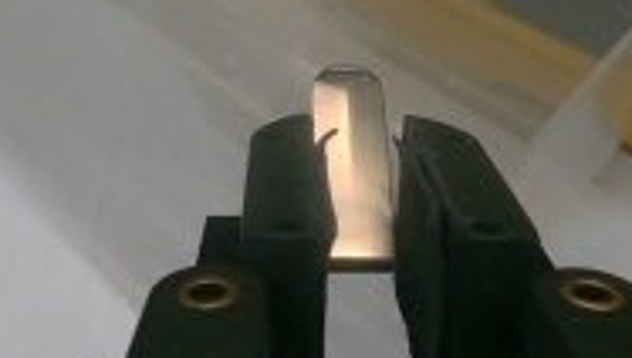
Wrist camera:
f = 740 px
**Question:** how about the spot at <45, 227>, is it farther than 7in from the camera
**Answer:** Yep.

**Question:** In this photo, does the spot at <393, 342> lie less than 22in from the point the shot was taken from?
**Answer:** Yep.

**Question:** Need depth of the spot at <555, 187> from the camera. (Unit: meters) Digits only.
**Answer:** 0.197

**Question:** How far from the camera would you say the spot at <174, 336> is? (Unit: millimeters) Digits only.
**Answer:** 67

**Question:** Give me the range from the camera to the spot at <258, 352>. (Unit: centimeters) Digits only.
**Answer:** 6.5

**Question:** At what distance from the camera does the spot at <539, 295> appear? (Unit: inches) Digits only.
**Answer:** 2.9

